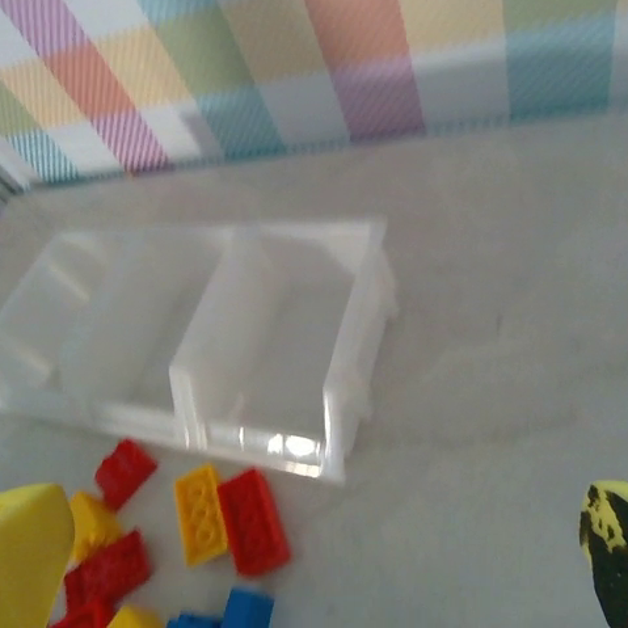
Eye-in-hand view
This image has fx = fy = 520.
If I want a cropped picture showing the studded blue lego seen at (248,607) without the square yellow brick seen at (96,526), should I cut from the left or right side?
=> Left.
Suppose two copies of the yellow lego seen at (198,513) slid sideways at the same speed in opposite directions. Which way, right or left, is the one that exits the photo first going?
=> Left.
If you tore the picture into two strips with a vertical tear separating the yellow lego seen at (198,513) from the square yellow brick seen at (96,526), which strip would the square yellow brick seen at (96,526) be on, the right or left strip?
=> Left.
